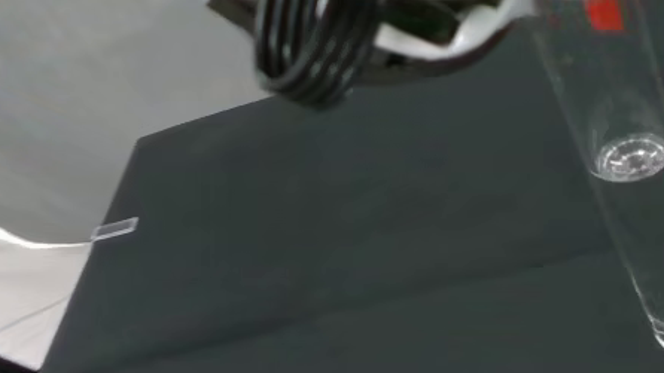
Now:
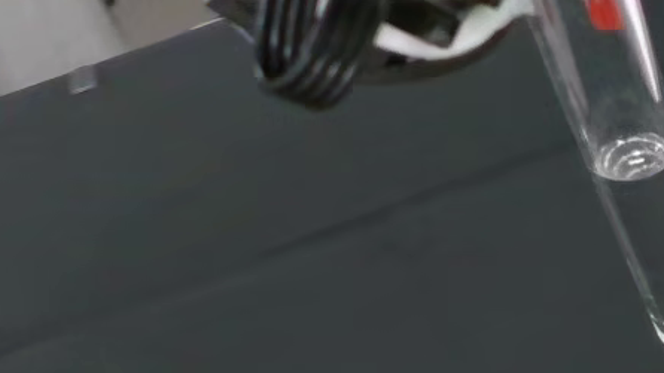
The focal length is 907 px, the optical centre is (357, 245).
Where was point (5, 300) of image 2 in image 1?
[559, 210]
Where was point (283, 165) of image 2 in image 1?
out of view
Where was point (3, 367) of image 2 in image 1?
[568, 273]
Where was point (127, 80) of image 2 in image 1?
[663, 1]
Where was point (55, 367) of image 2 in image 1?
[625, 279]
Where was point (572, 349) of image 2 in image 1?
out of view
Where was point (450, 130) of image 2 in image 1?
out of view
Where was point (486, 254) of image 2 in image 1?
out of view
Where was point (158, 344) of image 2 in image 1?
out of view
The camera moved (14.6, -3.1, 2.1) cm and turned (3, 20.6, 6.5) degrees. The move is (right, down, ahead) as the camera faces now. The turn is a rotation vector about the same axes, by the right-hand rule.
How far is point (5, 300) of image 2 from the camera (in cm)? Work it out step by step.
Same point in image 1: (559, 210)
Lens distortion: small
Corrected for the turn = (559, 210) rotated by (-3, -20.6, -6.5) degrees = (227, 254)
Parallax in x = 227 − 5 = 222 px
Pixels from centre = 227 − 357 = -130 px
Depth = (focal length × move right − pixels from centre × move ahead) / parallax = (907 × 14.6 − (-130) × 2.1) / 222 = (13242.2 − (-273)) / 222 = 13515.2 / 222 = 60.9 cm
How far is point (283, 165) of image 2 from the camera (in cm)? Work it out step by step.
Same point in image 1: out of view, so can't triangulate
Depth ≈ 66.1 cm
